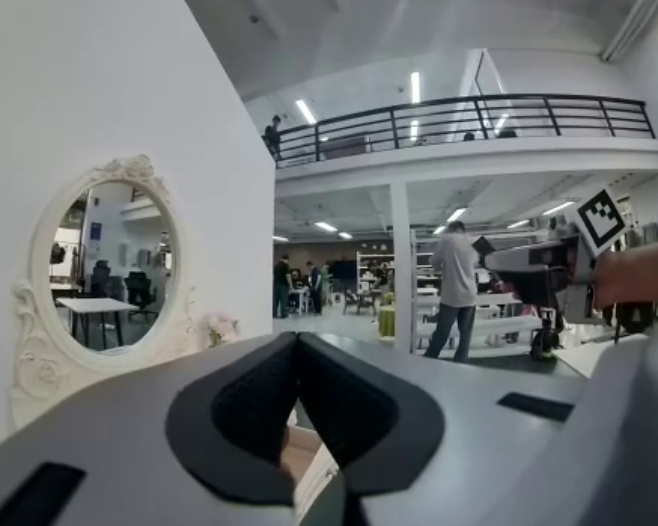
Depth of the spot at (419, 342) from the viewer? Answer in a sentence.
It's roughly 10.3ft from the lens.

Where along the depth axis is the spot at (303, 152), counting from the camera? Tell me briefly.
Estimated at 11.3ft.

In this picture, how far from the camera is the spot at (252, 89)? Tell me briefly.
12.5ft from the camera.

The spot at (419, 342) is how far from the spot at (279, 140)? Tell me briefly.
Roughly 13.1ft in a straight line.

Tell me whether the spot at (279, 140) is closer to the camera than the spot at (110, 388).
no

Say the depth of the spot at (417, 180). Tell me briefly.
Approximately 9.6ft.

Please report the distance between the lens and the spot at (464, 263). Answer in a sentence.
The depth is 7.9ft.

